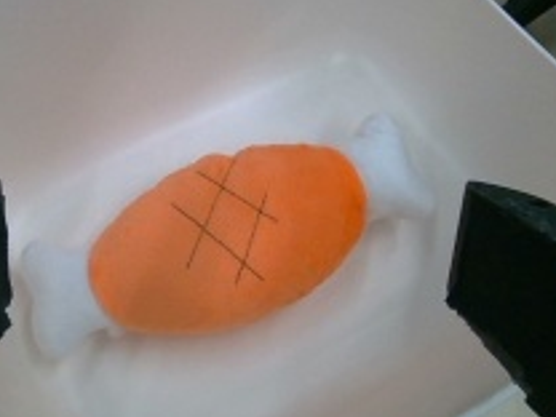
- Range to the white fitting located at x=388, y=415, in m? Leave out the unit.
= not found
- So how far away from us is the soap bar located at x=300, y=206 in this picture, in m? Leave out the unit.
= no soap bar in this image
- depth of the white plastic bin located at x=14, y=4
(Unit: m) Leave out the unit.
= 0.202
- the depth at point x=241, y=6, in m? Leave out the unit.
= 0.285
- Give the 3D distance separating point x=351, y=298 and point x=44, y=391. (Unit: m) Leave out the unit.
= 0.149
